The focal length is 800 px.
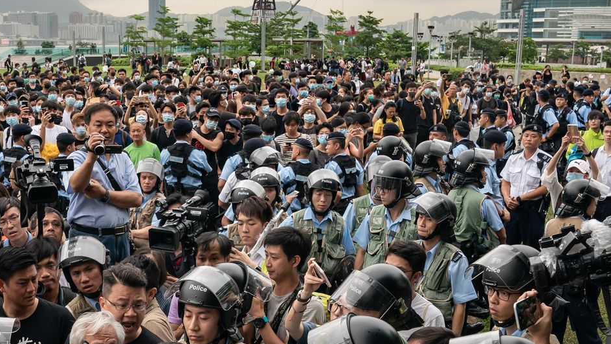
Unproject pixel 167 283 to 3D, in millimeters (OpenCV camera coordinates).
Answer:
(-1110, 894, 6325)

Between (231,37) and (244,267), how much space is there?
54.6 metres

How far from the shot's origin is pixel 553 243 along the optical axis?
13.6ft

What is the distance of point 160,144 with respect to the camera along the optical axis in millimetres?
12781

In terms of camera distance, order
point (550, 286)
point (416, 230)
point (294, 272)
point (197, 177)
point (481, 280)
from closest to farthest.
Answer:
point (550, 286) < point (481, 280) < point (294, 272) < point (416, 230) < point (197, 177)

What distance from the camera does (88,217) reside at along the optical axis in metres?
7.43

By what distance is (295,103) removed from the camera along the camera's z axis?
17.5 meters

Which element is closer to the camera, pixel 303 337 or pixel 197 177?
pixel 303 337

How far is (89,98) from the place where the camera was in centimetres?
1711

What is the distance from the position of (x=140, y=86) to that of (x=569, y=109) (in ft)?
34.6

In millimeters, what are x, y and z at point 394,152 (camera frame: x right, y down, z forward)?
(1076, -228, 10211)

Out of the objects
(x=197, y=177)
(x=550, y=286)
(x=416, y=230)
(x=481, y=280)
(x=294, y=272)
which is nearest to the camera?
(x=550, y=286)

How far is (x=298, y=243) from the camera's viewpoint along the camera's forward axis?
5680mm

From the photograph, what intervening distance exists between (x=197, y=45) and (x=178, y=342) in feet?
165

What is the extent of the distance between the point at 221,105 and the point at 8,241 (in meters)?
9.35

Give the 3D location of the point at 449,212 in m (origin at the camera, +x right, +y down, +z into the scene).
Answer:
(1.13, 0.33, 6.58)

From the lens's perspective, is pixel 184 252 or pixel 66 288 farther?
pixel 184 252

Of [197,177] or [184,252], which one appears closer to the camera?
[184,252]

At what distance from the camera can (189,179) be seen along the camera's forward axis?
10.2 metres

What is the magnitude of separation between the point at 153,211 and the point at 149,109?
17.6 ft

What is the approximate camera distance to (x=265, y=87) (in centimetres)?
2972

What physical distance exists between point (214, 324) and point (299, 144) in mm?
5910

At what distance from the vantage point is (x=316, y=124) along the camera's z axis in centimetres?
1416
